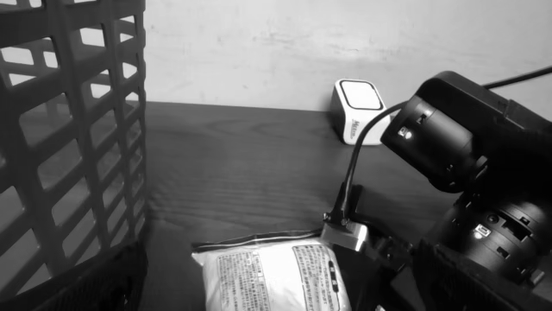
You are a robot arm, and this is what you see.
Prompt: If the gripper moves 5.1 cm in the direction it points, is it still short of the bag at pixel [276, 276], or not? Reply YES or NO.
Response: YES.

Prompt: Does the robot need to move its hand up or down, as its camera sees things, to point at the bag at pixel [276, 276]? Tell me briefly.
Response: Down, toward the bag at pixel [276, 276].

